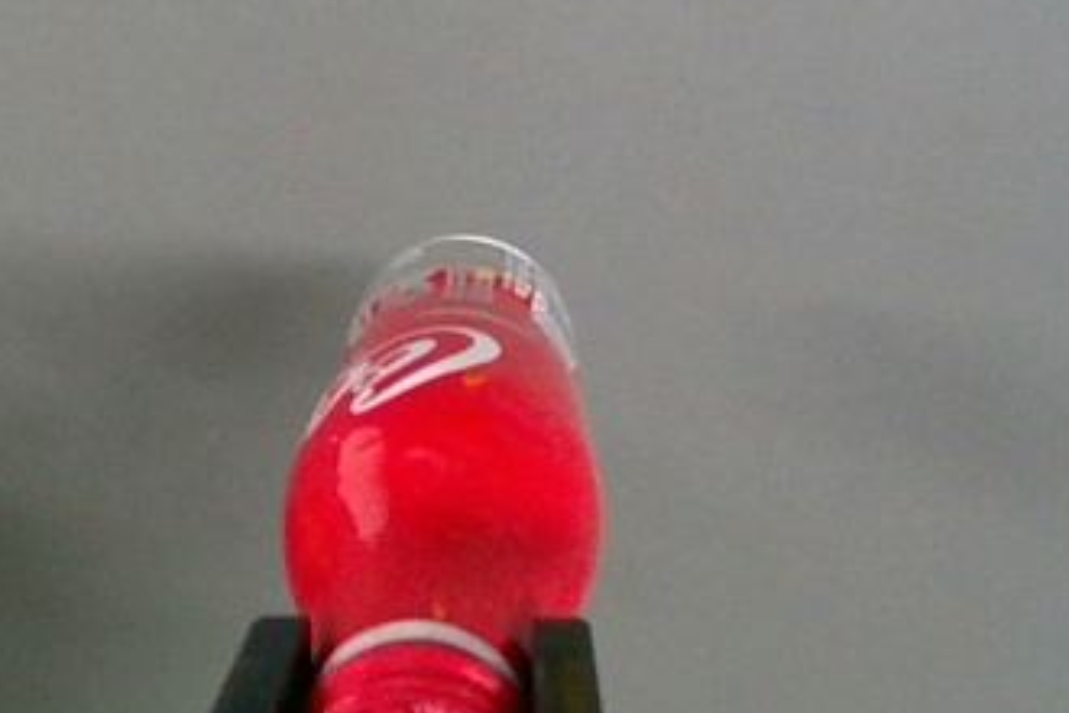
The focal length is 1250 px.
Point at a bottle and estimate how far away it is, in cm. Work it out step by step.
Position in the image: (442, 487)
Edges: (292, 588), (583, 591)
Apparent span = sqrt((583 - 292)^2 + (591 - 588)^2) = 291 px
True span ≈ 4.2 cm
Depth = focal length * true span / apparent span = 1250 * 4.2 / 291 = 18.0 cm
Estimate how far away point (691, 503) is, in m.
0.536
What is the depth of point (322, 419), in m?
0.199
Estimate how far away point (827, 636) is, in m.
0.553
